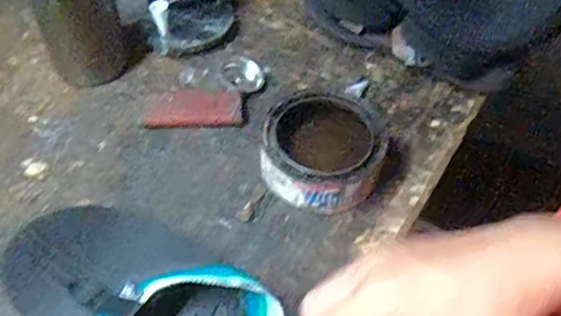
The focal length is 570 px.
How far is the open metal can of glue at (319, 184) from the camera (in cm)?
48.9
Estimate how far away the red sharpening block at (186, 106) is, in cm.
53.2
